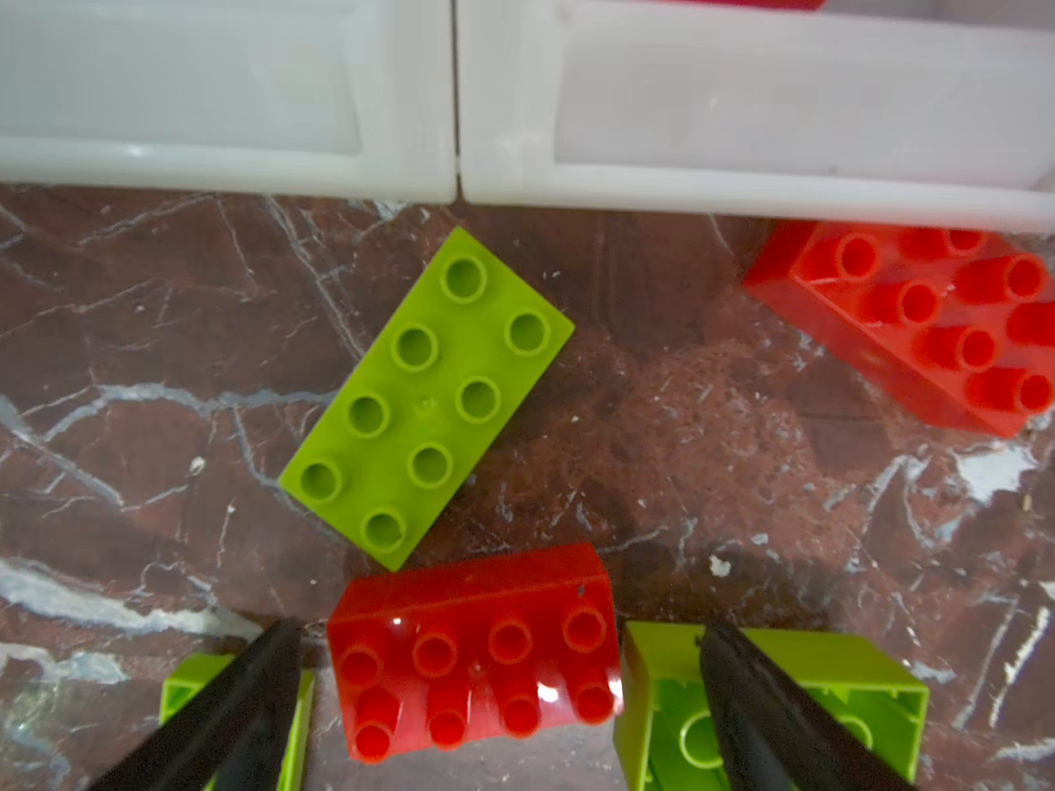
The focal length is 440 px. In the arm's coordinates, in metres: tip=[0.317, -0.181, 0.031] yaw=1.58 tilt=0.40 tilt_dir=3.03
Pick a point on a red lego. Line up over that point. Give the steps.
Red lego: at (477, 649)
Where the gripper would land: (494, 647)
Error right in the image ≈ -0.004 m
Error up in the image ≈ -0.002 m
Image right, in the arm's axes = (cos(yaw), sin(yaw)) = (cos(1.58), sin(1.58)) = (-0.009, 1.000)
Image up, in the arm's axes = (-sin(yaw), cos(yaw)) = (-1.000, -0.009)
Move = error right × image right + error up × image up = -0.004 × (-0.009, 1.000) + (-0.002) × (-1.000, -0.009) = (0.002, -0.004) m
Goal = tip + move = (0.317, -0.181) + (0.002, -0.004) = (0.319, -0.185) m
Length of the move = √(0.002² + (-0.004)²) = 0.004 m
Already lined up (within 0.02 m)? 0.004 < 0.02, so yes
